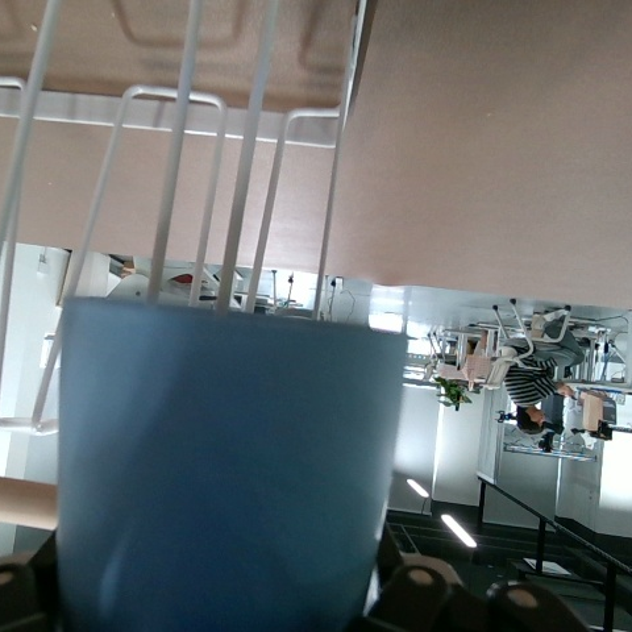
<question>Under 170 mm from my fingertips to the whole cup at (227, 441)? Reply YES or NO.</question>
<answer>YES</answer>
